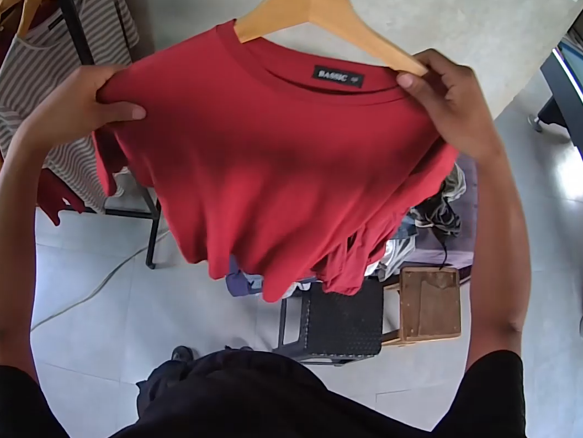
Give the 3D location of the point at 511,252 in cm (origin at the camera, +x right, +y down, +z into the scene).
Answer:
(25.6, 4.2, 33.2)

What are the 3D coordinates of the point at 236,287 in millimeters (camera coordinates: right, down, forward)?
(-159, 202, 975)

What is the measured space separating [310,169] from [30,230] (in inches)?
13.98

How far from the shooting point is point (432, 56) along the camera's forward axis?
0.289 m

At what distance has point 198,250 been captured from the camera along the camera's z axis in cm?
73.9

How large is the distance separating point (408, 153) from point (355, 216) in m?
0.162

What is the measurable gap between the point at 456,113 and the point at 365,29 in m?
0.121

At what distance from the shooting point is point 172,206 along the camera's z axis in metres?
0.510

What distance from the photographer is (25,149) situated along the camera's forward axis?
0.247 meters

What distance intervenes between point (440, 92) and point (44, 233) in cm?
174.5

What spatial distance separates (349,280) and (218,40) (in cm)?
78.5

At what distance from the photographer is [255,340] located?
4.698 feet

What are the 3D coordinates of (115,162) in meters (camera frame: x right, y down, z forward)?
(-0.266, -0.084, 0.461)

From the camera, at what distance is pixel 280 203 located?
54.1 cm

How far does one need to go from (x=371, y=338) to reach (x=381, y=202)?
28.95 inches

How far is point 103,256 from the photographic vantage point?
1.423 metres

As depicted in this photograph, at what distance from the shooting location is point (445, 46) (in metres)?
0.888

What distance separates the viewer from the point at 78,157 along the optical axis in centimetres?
78.0
